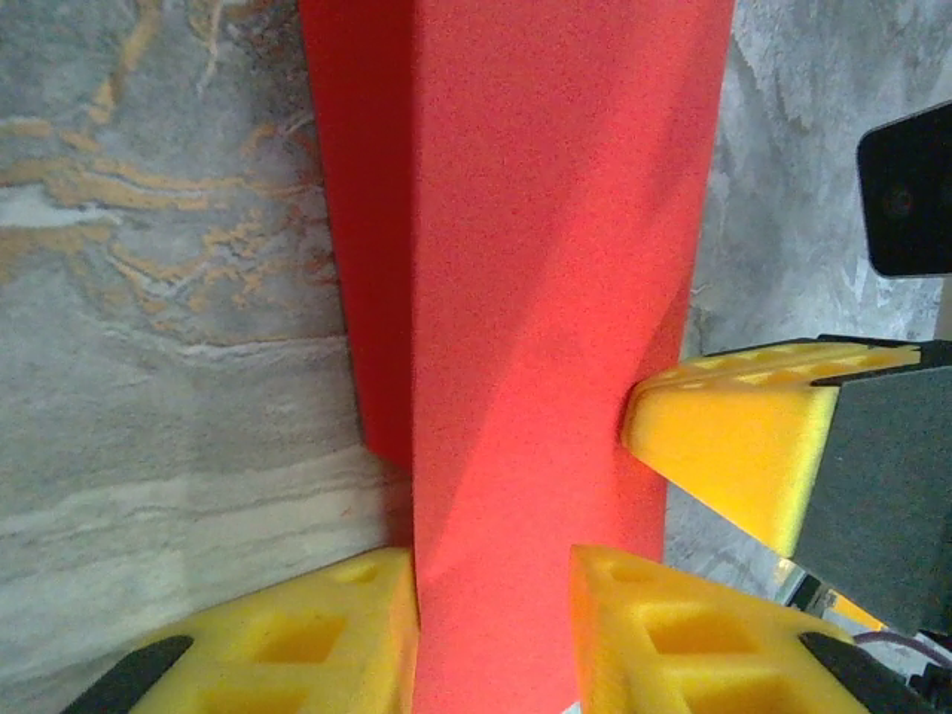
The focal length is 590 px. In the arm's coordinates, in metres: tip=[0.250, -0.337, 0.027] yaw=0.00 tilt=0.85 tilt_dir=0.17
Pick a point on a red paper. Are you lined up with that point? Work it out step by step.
Red paper: at (551, 223)
Going straight down, the gripper lands at: (447, 550)
Offset right in the picture ≈ 0.024 m
Offset up in the picture ≈ 0.053 m
Picture right, in the arm's axes = (cos(yaw), sin(yaw)) = (cos(0.00), sin(0.00)) = (1.000, 0.000)
Picture up, in the arm's axes = (-sin(yaw), cos(yaw)) = (0.000, 1.000)
Move = offset right × picture right + offset up × picture up = 0.024 × (1.000, 0.000) + 0.053 × (0.000, 1.000) = (0.024, 0.053) m
New position = tip + move = (0.250, -0.337) + (0.024, 0.053) = (0.274, -0.284) m
Distance to move = √(0.024² + 0.053²) = 0.058 m
Lined up (within 0.02 m)? 0.058 ≥ 0.02, so no
